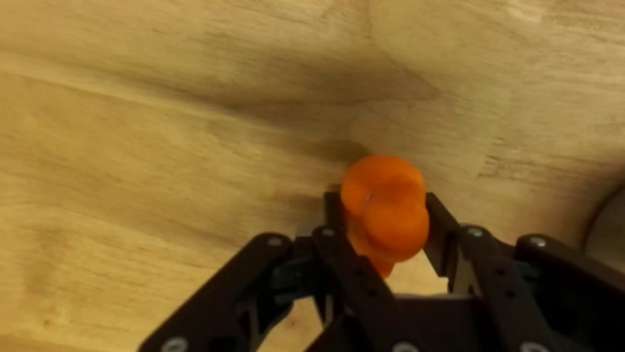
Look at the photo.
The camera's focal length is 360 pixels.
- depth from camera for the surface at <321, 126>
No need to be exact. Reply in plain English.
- The distance from the camera to the surface at <321, 126> comes out to 17 cm.
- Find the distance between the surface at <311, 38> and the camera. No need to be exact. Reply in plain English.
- The distance between the lens and the surface at <311, 38> is 16 cm.
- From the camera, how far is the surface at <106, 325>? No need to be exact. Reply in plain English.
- Measured from the camera, the surface at <106, 325> is 21 cm away.
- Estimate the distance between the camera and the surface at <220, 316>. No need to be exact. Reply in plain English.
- From where the picture was taken, the surface at <220, 316> is about 9 cm away.
